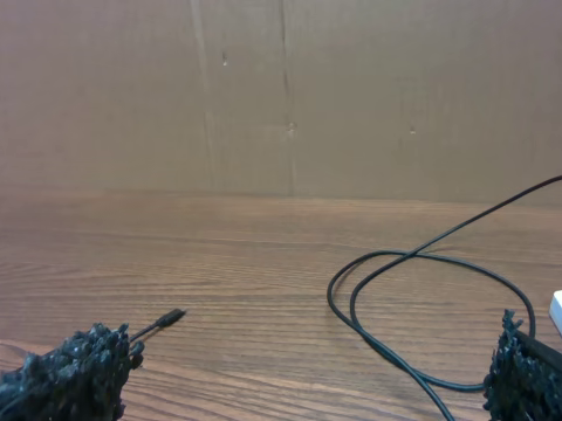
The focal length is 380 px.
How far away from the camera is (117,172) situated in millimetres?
750

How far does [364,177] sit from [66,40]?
1.826 ft

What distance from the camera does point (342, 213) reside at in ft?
1.927

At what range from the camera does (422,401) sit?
11.06 inches

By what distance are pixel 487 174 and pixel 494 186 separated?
0.074ft

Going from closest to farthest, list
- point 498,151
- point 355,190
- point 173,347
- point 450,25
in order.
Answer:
point 173,347, point 450,25, point 498,151, point 355,190

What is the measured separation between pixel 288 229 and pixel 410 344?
26.1cm

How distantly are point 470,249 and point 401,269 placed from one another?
101 mm

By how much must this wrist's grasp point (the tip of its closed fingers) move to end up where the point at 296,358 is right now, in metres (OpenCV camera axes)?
(0.007, 0.096, 0.239)

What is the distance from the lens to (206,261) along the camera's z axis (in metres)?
0.497

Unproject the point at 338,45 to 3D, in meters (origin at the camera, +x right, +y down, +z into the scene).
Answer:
(0.086, -0.244, 0.552)

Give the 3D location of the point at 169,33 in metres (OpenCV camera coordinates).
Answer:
(-0.177, -0.283, 0.617)

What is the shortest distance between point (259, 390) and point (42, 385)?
0.266 m

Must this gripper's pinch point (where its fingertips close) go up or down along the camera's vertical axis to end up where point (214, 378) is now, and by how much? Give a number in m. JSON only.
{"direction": "down", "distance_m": 0.107}

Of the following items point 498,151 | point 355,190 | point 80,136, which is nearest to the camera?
point 498,151

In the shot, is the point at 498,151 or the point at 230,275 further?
the point at 498,151

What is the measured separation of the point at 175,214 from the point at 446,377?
0.475m

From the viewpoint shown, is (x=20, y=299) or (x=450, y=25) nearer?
(x=20, y=299)

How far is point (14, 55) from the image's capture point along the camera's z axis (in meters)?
0.712

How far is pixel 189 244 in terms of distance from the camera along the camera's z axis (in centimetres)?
54.1

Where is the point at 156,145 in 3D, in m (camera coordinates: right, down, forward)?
(-0.223, -0.117, 0.704)

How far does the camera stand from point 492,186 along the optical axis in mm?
566

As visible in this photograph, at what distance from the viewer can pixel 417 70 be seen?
0.535m

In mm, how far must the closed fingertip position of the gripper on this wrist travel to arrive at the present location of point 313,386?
238

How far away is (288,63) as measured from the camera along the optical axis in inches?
22.95

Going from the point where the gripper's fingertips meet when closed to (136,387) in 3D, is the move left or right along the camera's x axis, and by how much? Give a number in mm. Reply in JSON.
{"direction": "left", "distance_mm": 127}
